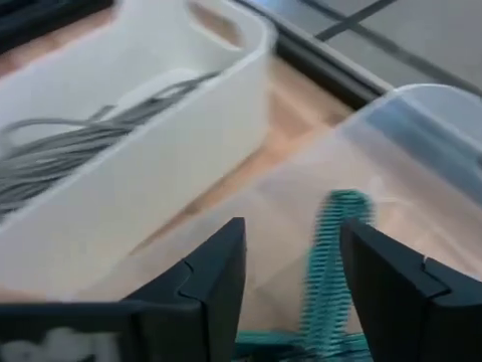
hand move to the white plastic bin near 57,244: 4.1 inches to the left, then 0.9 inches down, then 1.1 inches forward
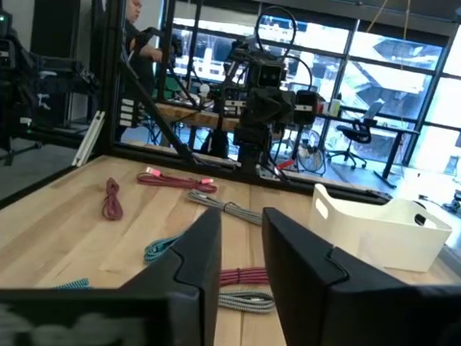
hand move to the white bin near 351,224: 7.3 inches to the right, then 7.1 inches down, then 12.3 inches forward
